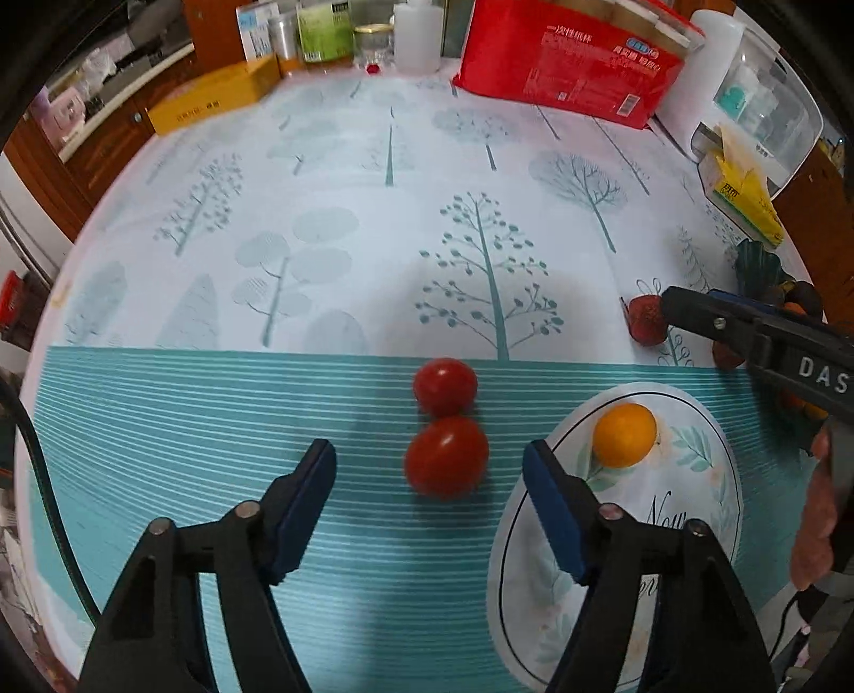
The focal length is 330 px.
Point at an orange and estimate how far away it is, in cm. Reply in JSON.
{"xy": [627, 432], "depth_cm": 12.8}
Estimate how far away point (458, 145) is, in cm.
23.3
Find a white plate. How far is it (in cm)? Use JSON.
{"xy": [686, 477], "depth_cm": 14.4}
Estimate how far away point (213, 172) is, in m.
0.218
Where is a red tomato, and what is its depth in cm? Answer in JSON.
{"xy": [446, 458], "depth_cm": 12.2}
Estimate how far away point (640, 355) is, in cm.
17.2
